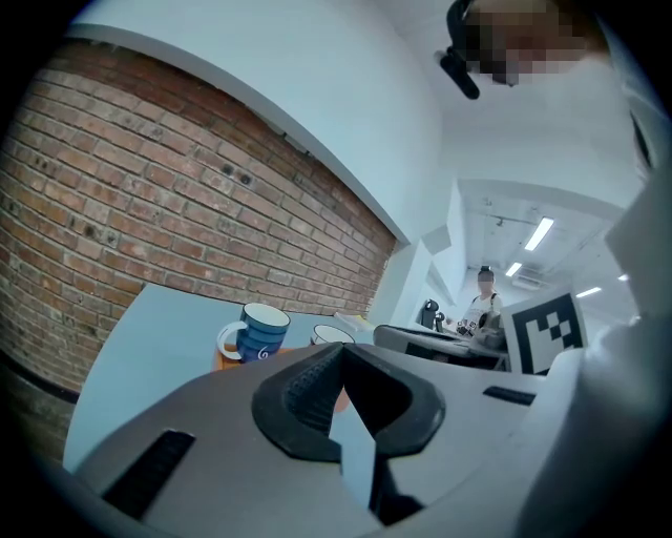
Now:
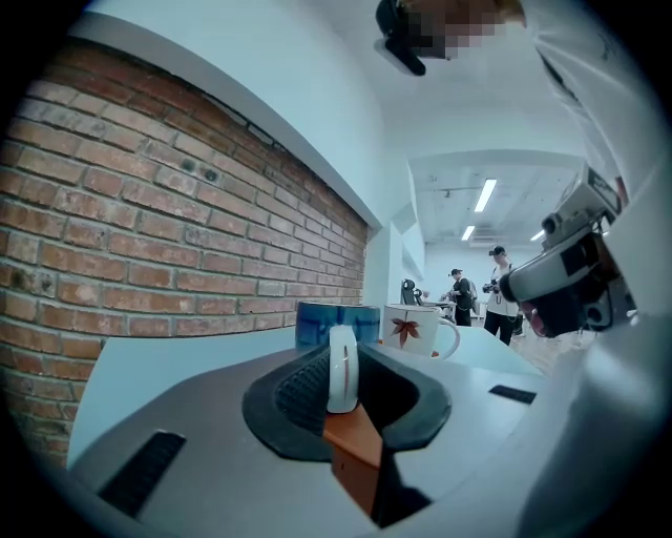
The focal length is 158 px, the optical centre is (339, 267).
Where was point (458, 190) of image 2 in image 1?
[512, 221]
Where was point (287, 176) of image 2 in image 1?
[315, 183]
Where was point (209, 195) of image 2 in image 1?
[242, 196]
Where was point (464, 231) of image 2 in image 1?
[510, 266]
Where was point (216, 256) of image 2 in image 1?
[240, 244]
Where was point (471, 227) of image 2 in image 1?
[518, 264]
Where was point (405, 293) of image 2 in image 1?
[425, 314]
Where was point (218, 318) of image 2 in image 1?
[231, 289]
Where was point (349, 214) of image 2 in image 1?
[376, 225]
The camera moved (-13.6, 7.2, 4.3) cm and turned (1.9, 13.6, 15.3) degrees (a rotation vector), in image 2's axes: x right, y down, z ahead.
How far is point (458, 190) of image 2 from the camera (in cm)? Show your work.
Same point in image 1: (512, 221)
Lens distortion: too large to triangulate
Depth ≈ 255.6 cm
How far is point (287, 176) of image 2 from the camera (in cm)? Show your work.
Same point in image 1: (315, 183)
Lens distortion: too large to triangulate
Depth ≈ 55.8 cm
